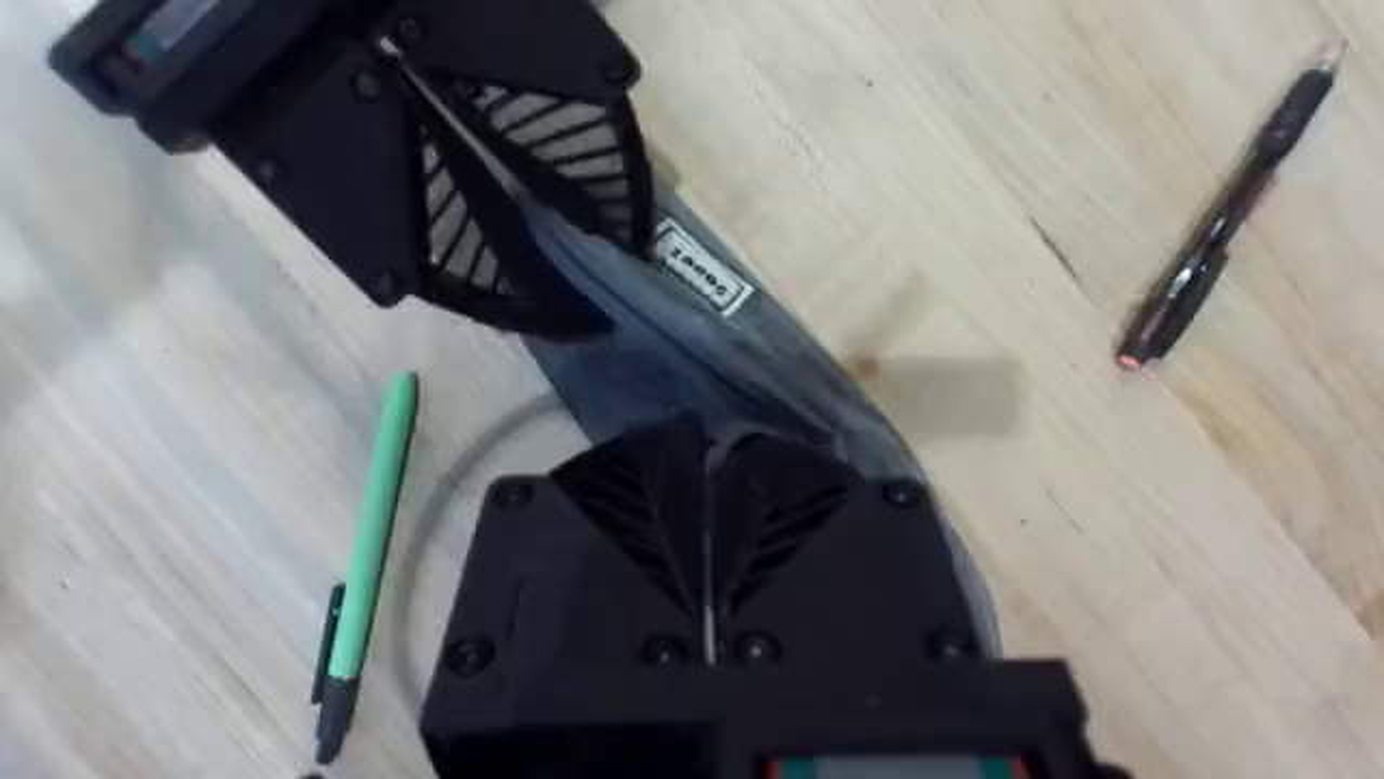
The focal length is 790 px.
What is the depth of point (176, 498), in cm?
29.2
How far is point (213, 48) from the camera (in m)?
0.16
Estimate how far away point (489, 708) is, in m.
0.10
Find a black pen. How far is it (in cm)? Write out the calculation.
Location: (1222, 217)
Edge pixels: (1127, 368), (1342, 53)
Size in the image = sqrt((1342 - 1127)**2 + (368 - 53)**2) = 381 px
Real size ~ 14.9 cm
Depth = focal length * real size / size in the image = 790 * 14.9 / 381 = 30.9 cm
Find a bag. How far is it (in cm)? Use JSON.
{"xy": [725, 368], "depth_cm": 23.0}
